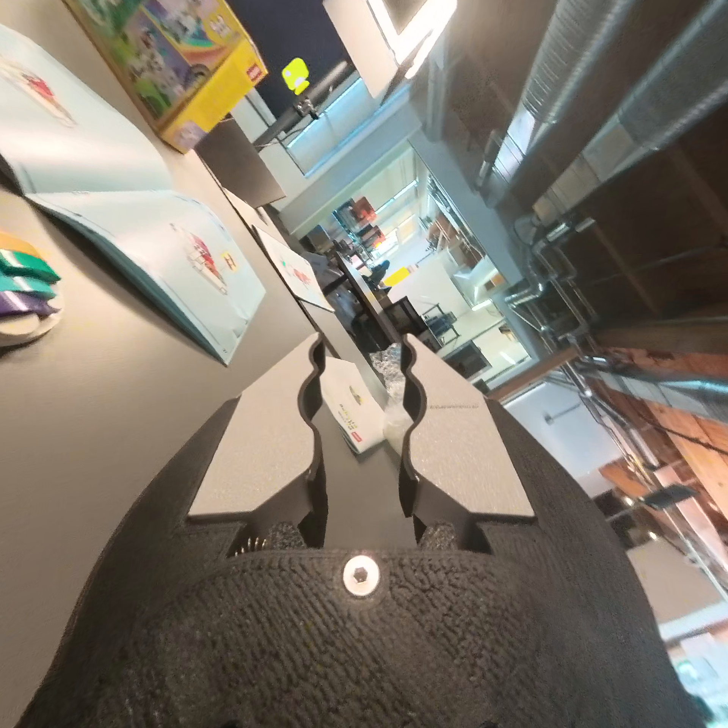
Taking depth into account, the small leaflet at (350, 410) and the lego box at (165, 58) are 43 centimeters apart.
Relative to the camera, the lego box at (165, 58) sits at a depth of 33 centimeters.
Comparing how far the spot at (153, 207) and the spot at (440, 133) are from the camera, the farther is the spot at (440, 133).
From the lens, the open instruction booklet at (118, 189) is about 21 centimeters away.
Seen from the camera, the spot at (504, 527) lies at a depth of 6 centimeters.
